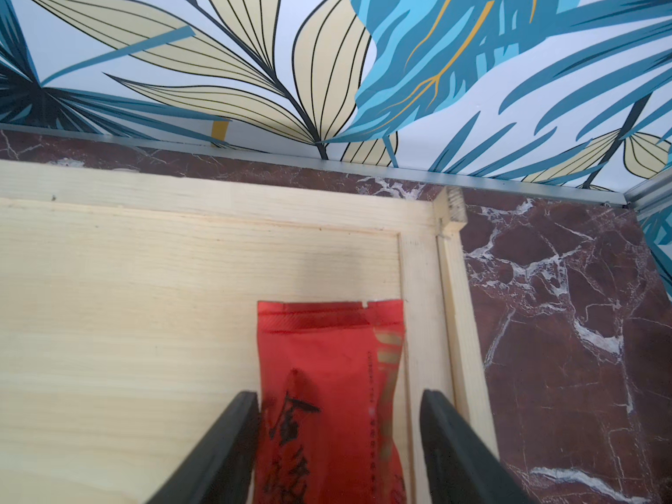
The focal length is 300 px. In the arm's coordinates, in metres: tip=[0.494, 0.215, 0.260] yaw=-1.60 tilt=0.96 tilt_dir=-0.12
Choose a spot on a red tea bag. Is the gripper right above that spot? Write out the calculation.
Red tea bag: pixel (343, 466)
Where the gripper would land: (340, 405)
Offset right in the image ≈ 0.000 m
Offset up in the image ≈ -0.014 m
Image right, in the arm's axes = (cos(yaw), sin(yaw)) = (cos(-1.60), sin(-1.60)) = (-0.029, -1.000)
Image up, in the arm's axes = (-sin(yaw), cos(yaw)) = (1.000, -0.029)
Move = offset right × image right + offset up × image up = 0.000 × (-0.029, -1.000) + (-0.014) × (1.000, -0.029) = (-0.014, 0.000) m
New position = tip + move = (0.494, 0.215) + (-0.014, 0.000) = (0.480, 0.215) m
Distance to move = √((-0.014)² + 0.000²) = 0.014 m
Lined up (within 0.02 m)? 0.014 < 0.02, so yes
